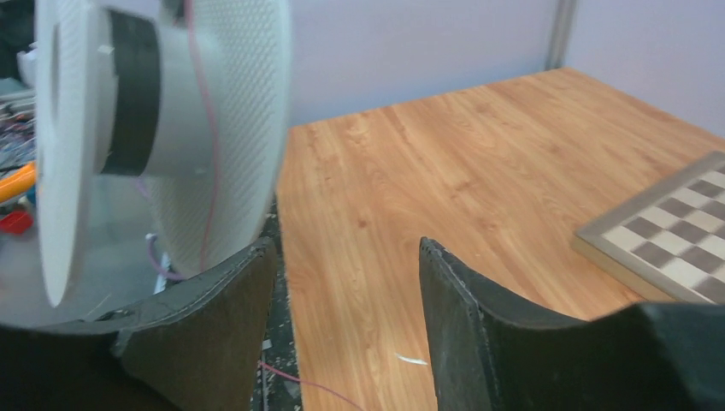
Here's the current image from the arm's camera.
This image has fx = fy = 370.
- Looking at this photo, what's the depth of pixel (387, 238) (millimeters)?
- 494 mm
- what depth is pixel (363, 26) at
Report lengths in millimeters.
- 724 mm
- distance pixel (443, 368) and pixel (615, 149)
Report lengths in millimeters.
- 635 mm
- Which is closer to the camera if you compare pixel (336, 243) and pixel (615, 149)?
- pixel (336, 243)
- Tell me the distance between pixel (363, 26) and pixel (387, 238). Report lengths in millimeters.
- 460 mm
- Could you check if pixel (443, 368) is closer to the camera than 200 mm? Write 1 for yes and 0 for no.
- 1
- Guess how far pixel (270, 29) is from the lens. Report lengths in millimeters.
- 143 mm
